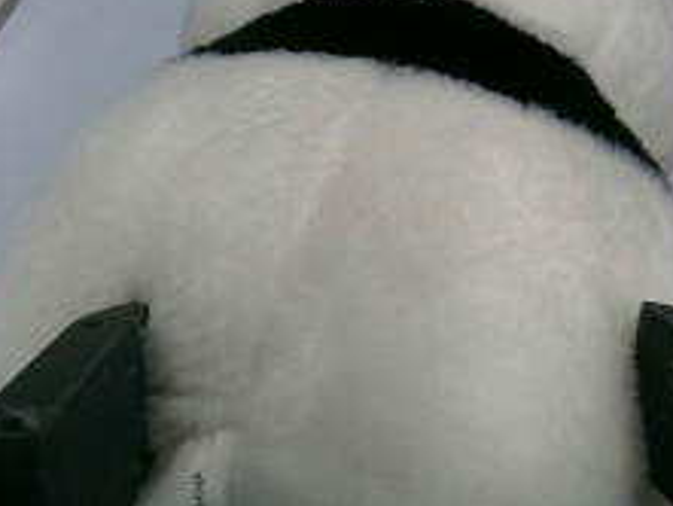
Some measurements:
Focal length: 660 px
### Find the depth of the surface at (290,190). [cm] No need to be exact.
9 cm.

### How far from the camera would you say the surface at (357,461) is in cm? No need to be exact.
8 cm.

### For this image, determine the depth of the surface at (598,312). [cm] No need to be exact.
9 cm.

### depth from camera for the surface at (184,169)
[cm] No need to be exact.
10 cm.

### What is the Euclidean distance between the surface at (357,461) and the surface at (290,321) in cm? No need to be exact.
2 cm.

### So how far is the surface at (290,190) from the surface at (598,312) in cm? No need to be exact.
5 cm.

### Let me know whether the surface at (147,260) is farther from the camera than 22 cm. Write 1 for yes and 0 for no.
0

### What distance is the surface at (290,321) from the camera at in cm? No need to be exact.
9 cm.

